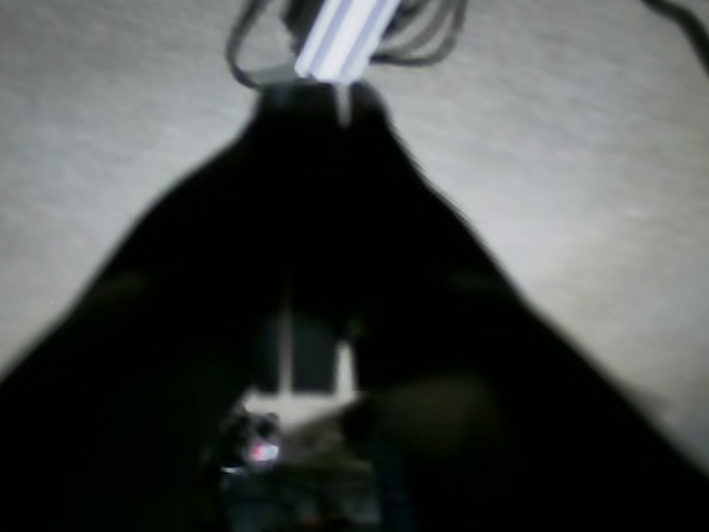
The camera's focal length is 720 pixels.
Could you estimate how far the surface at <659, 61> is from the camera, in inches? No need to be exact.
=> 30 inches
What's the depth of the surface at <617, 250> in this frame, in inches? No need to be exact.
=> 42 inches
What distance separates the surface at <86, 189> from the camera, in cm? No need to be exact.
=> 82 centimetres
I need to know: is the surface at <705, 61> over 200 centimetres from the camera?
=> no
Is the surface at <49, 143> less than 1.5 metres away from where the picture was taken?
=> yes
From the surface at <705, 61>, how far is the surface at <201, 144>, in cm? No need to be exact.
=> 56 centimetres
